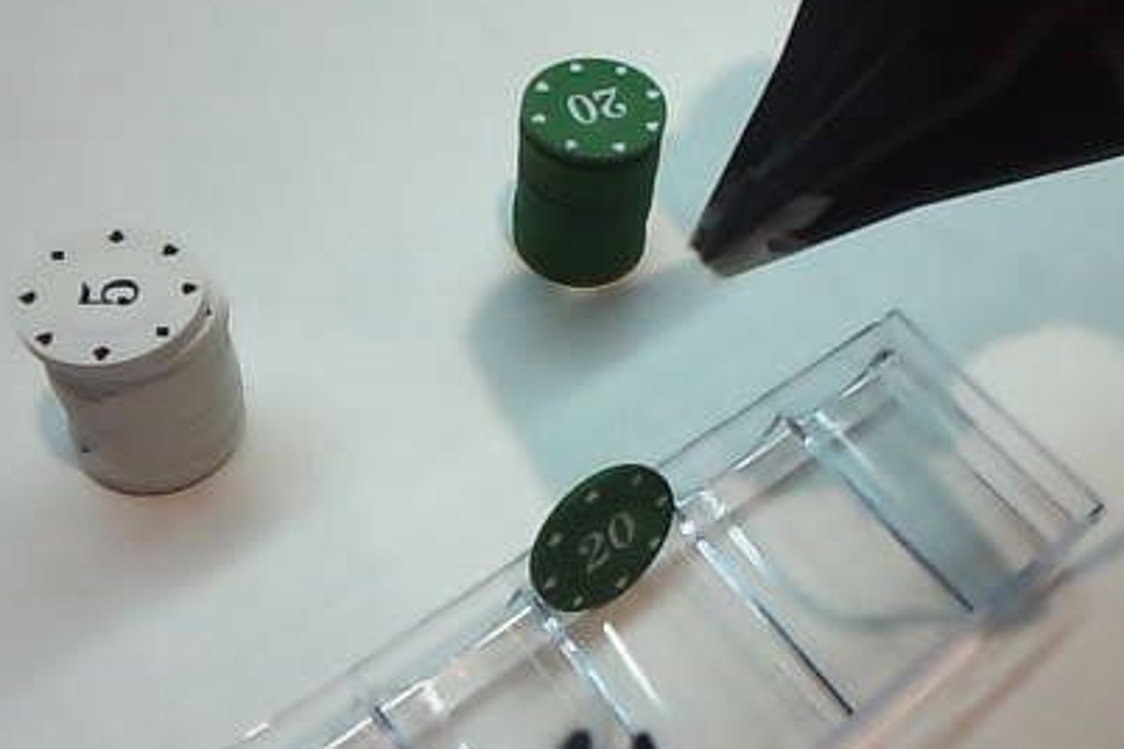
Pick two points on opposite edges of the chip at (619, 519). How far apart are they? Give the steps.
Actual size ≈ 3.8 cm
Opposite edges: (541, 599), (663, 476)
Size in the image = √((663 - 541)² + (599 - 476)²) = 173 px
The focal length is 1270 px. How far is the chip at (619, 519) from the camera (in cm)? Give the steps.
Distance from the camera = focal length · actual size / size in the image = 1270 · 3.8 / 173 = 27.9 cm
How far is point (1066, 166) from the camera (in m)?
0.23
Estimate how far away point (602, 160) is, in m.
0.32
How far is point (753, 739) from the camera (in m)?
0.28
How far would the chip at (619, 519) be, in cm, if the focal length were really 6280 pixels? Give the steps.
Distance from the camera = focal length · actual size / size in the image = 6280 · 3.8 / 173 = 137.9 cm
